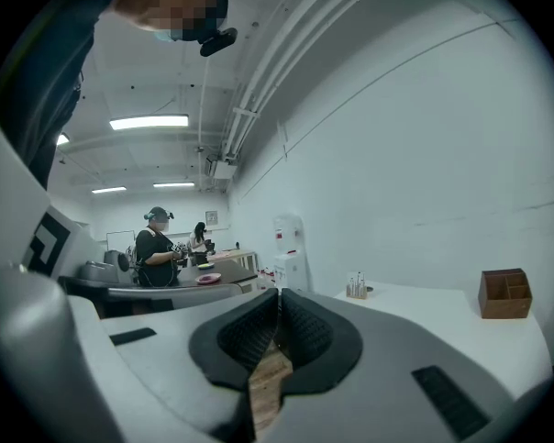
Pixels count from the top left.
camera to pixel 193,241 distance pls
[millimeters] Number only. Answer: 2959
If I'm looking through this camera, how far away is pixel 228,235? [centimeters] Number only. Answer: 551.2
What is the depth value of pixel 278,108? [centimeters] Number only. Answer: 182.1
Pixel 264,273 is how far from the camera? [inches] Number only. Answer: 86.7
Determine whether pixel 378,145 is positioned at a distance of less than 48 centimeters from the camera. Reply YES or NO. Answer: NO
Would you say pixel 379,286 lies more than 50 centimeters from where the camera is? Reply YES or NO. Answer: YES
